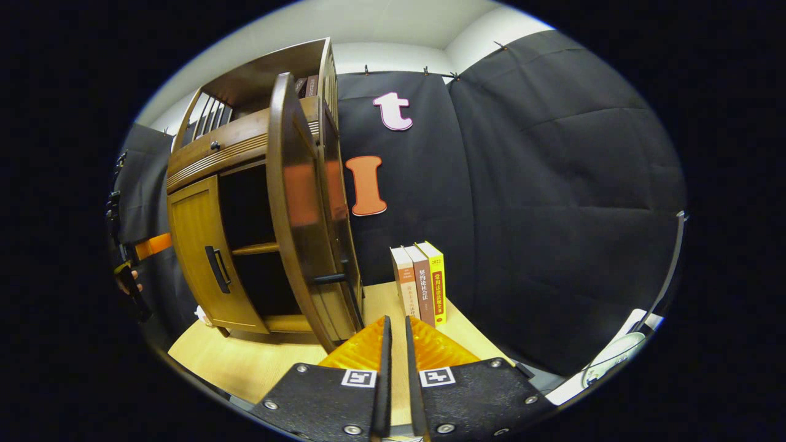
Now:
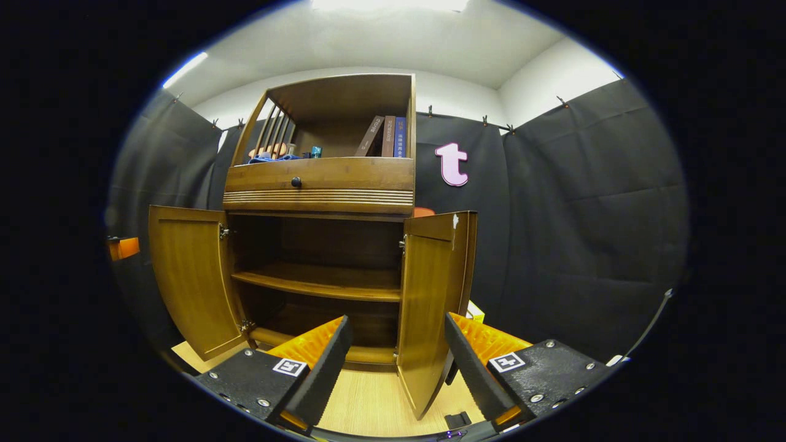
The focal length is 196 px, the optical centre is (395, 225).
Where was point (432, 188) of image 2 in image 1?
[375, 136]
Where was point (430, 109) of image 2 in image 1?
[366, 68]
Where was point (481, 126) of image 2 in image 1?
[422, 76]
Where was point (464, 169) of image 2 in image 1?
[407, 114]
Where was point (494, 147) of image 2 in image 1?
[436, 91]
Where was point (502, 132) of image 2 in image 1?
[447, 80]
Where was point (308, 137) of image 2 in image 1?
[244, 115]
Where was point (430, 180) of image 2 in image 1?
[371, 129]
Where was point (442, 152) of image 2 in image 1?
[380, 101]
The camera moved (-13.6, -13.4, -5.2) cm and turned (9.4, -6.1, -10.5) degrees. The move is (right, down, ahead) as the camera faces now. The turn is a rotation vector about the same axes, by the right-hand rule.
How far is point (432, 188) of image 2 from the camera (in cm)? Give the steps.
Same point in image 1: (375, 136)
Lens distortion: too large to triangulate
Estimated depth ≈ 107.8 cm
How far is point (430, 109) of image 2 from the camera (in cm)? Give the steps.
Same point in image 1: (366, 68)
Lens distortion: too large to triangulate
Estimated depth ≈ 113.9 cm
